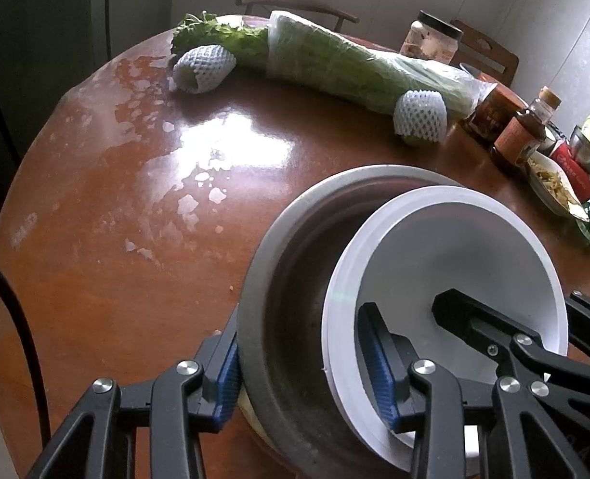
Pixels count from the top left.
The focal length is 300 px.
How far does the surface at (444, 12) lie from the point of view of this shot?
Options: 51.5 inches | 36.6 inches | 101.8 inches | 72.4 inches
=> 36.6 inches
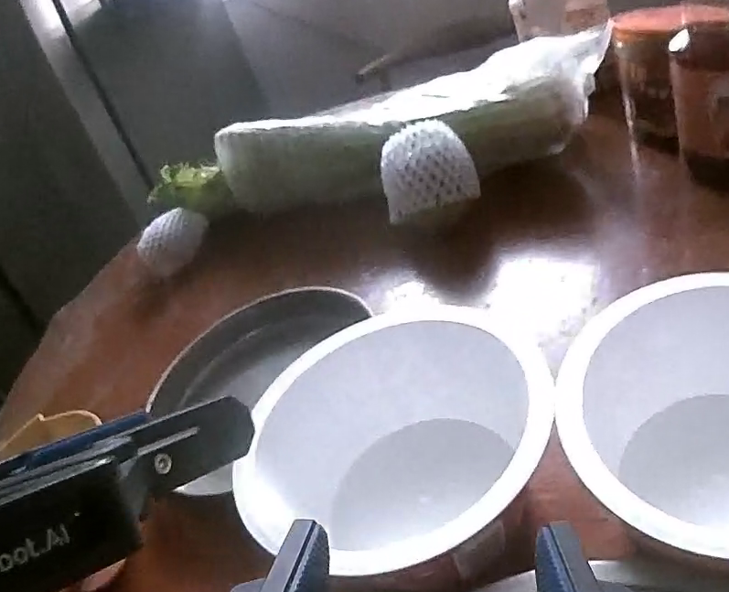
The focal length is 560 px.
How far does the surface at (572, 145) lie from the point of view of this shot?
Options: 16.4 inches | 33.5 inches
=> 16.4 inches
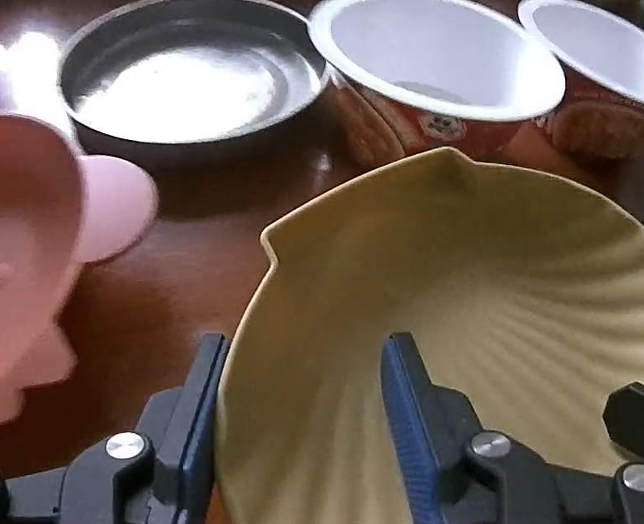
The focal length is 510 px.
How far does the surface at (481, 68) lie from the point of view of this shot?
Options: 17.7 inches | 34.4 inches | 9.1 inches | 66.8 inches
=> 9.1 inches
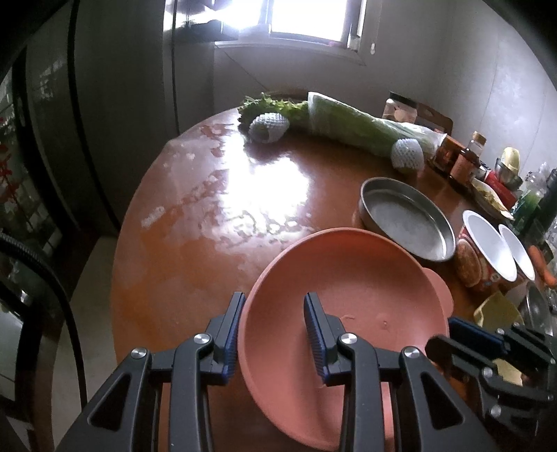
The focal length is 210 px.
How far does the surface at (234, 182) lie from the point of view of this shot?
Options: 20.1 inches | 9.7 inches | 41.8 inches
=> 9.7 inches
